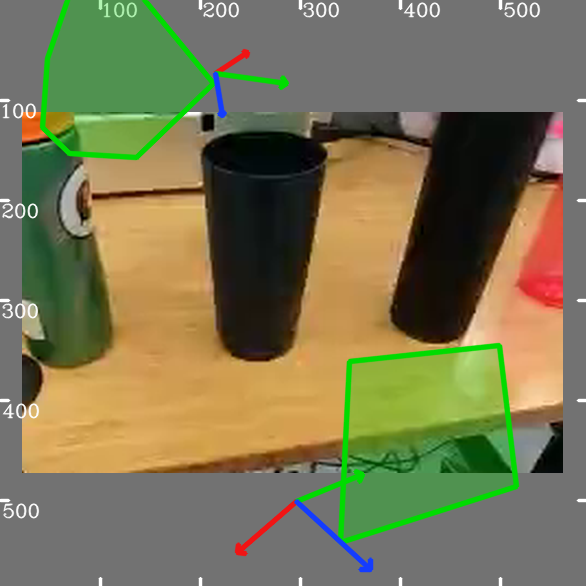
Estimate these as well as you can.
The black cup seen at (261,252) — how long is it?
About 7.1in.
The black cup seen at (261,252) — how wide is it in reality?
About 3.0in.
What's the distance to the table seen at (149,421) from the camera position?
About 15.8in.
